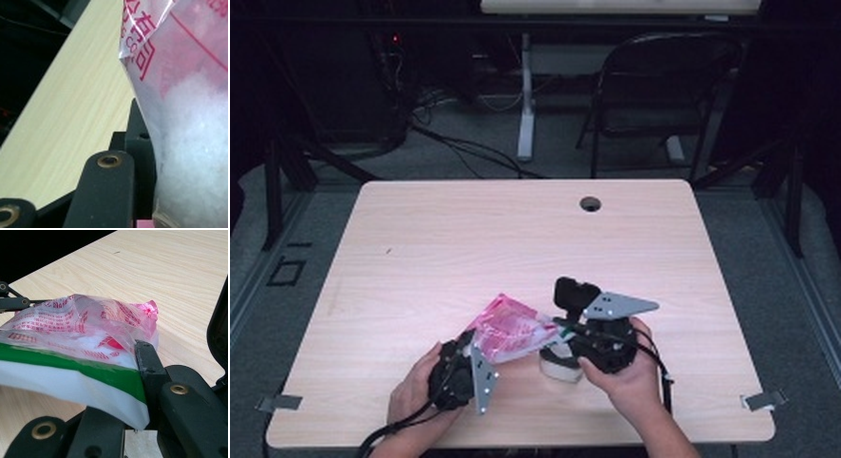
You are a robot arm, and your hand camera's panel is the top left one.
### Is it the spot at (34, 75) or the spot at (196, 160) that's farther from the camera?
spot at (34, 75)

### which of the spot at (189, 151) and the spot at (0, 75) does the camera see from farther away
spot at (0, 75)

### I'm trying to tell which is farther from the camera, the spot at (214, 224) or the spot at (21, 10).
spot at (21, 10)

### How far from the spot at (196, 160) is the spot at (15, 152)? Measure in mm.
443

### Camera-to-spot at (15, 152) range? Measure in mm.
479

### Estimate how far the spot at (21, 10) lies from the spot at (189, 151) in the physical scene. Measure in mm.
1681

